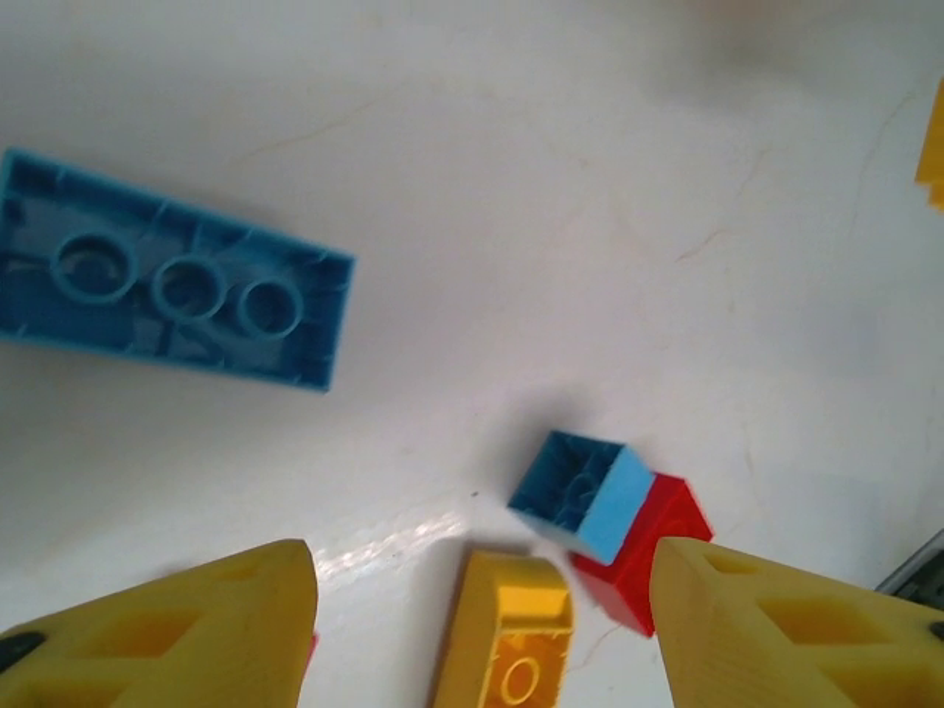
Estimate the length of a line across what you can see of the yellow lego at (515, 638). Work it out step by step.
Actual size ≈ 3.7 cm
Opposite edges: (449, 624), (567, 649)
Apparent size = √((567 − 449)² + (649 − 624)²) = 121 px
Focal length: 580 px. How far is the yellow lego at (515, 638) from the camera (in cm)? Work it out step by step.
Distance = focal length × actual size / apparent size = 580 × 3.7 / 121 = 17.7 cm
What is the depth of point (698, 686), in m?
0.076
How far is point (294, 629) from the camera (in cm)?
8.6
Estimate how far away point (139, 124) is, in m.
0.126
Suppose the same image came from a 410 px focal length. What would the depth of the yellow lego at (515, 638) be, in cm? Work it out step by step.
Distance = focal length × actual size / apparent size = 410 × 3.7 / 121 = 12.5 cm
